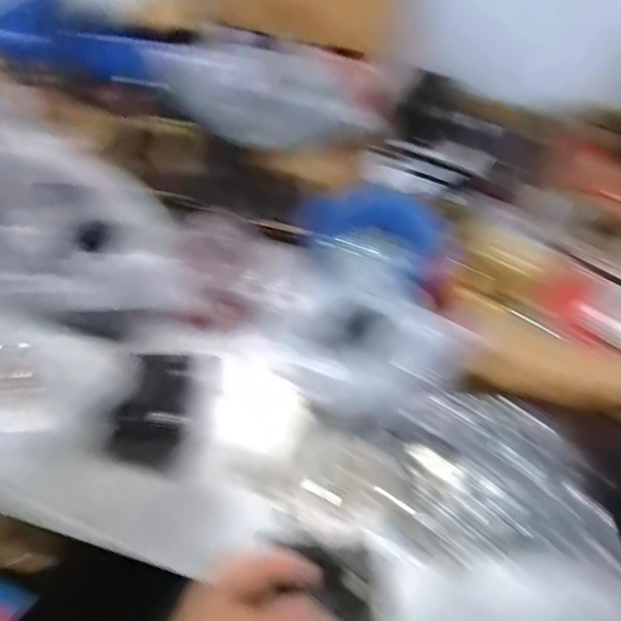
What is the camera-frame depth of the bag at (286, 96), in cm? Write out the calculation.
Opposite edges: (167, 92), (371, 104)
Actual size across the view ≈ 25.3 cm
Size in pixels = √((371 - 167)² + (104 - 92)²) = 204 px
Focal length ≈ 430 px
Distance from the camera = focal length × actual size / size in pixels = 430 × 25.3 / 204 = 53.3 cm
